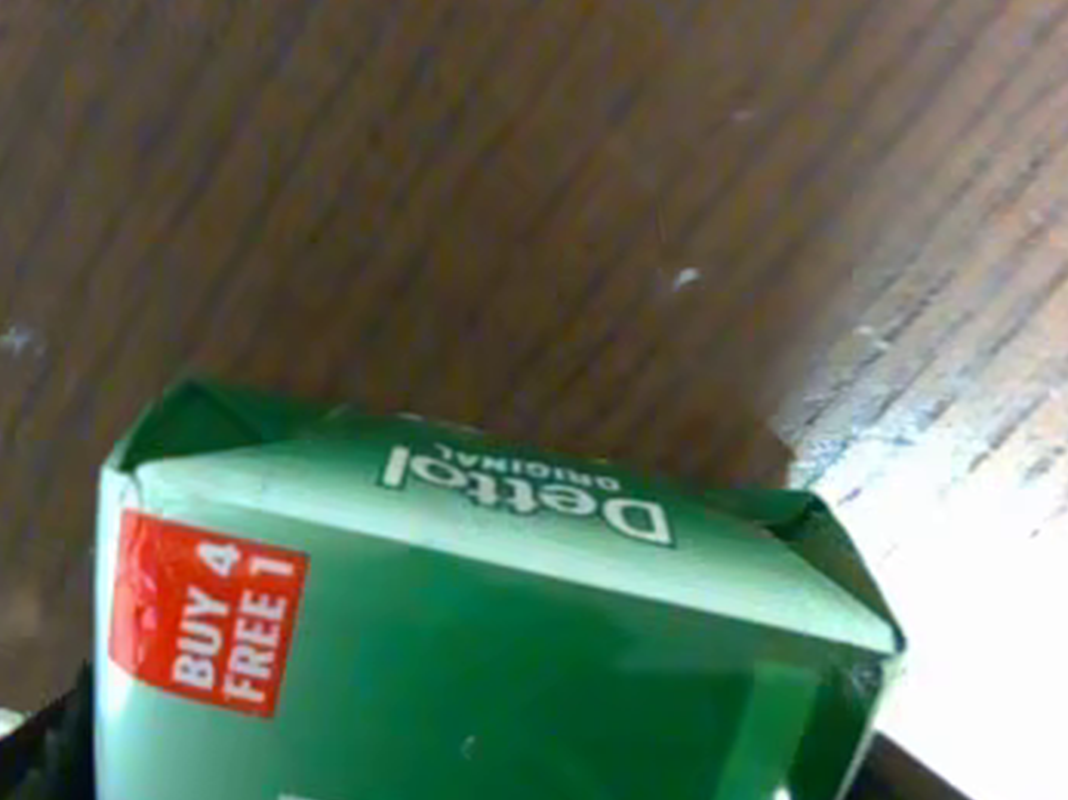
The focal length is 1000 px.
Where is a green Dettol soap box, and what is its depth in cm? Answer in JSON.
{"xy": [497, 669], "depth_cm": 6.5}
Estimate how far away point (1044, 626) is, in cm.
9.1
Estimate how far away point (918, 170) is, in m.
0.078
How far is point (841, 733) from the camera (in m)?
0.066
